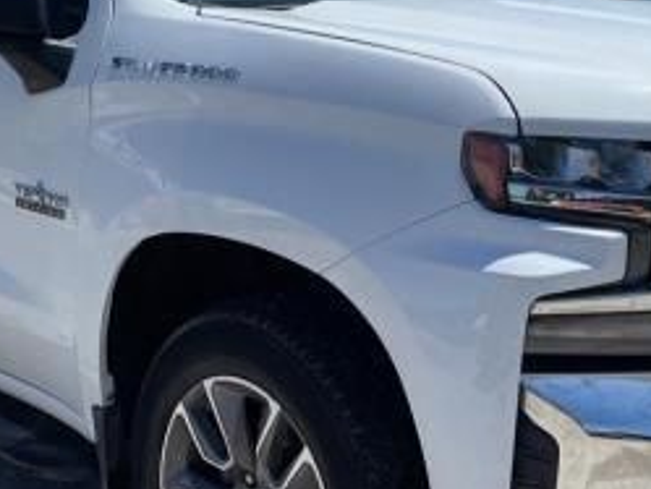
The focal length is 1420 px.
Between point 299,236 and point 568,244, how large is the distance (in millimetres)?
557

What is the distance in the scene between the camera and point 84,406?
3351 mm

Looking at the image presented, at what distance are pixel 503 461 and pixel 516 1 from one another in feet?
5.12

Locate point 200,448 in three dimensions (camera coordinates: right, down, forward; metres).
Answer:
(-0.26, 0.43, 3.01)

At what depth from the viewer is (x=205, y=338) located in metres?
2.90

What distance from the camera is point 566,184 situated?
235cm

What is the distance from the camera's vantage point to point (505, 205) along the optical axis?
7.76 ft

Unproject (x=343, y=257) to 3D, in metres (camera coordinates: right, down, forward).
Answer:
(0.03, 0.02, 2.56)

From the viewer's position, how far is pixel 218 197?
283cm

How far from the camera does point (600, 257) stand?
2.30 metres

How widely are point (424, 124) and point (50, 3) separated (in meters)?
1.32

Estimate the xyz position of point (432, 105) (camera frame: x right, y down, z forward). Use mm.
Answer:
(185, -239, 2451)

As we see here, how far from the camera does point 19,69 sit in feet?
11.0

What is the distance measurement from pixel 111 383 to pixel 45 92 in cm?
69

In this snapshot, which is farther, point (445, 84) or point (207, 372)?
point (207, 372)

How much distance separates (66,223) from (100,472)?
602 millimetres

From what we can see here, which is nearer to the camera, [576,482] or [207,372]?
[576,482]

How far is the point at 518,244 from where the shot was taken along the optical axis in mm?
2335

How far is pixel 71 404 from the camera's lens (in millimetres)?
3416

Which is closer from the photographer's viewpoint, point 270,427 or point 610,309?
point 610,309

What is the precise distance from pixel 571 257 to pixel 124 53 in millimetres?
1250
